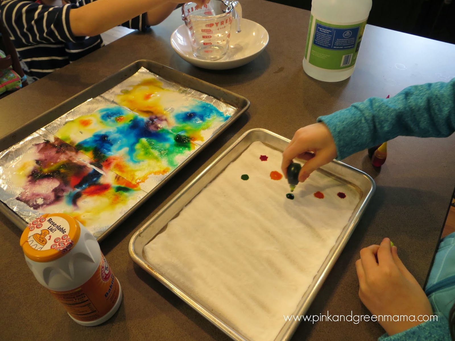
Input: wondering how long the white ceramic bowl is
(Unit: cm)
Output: about 21.0 centimeters
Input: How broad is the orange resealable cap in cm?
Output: about 6.4 centimeters
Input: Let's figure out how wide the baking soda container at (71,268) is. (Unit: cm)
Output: about 7.0 centimeters
